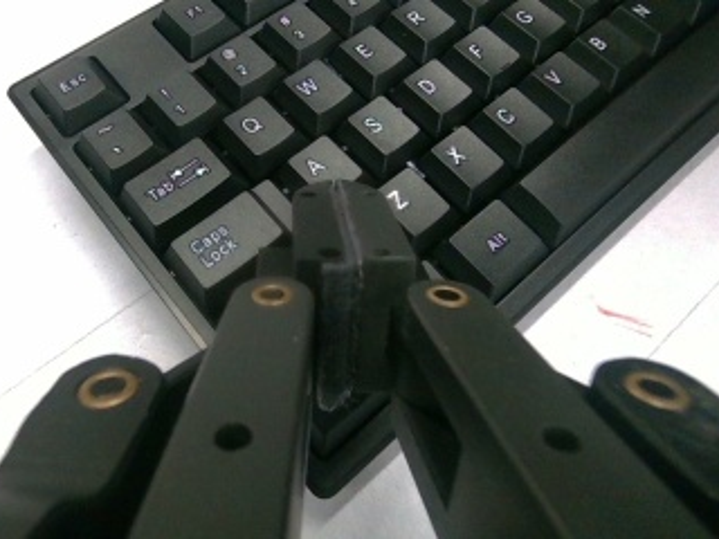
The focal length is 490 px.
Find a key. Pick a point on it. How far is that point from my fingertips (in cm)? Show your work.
Where the fingertips would meet: at (320, 248), depth: about 10.8 cm
Key: at (79, 95), depth: about 12.1 cm
Forward = object depth - fingertip depth = 12.1 - 10.8 = 1.3 cm
Right of the fingertips: about -5.9 cm
Down from the fingertips: about -3.9 cm
Straight-line distance = sqrt(forward^2 + right^2 + down^2) = sqrt(1.3^2 + (-5.9)^2 + (-3.9)^2) = 7.2 cm
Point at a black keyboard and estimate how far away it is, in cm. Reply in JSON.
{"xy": [517, 111], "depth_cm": 12.1}
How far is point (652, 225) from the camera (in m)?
0.131
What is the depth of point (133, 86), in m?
0.126
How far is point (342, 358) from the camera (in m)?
0.083
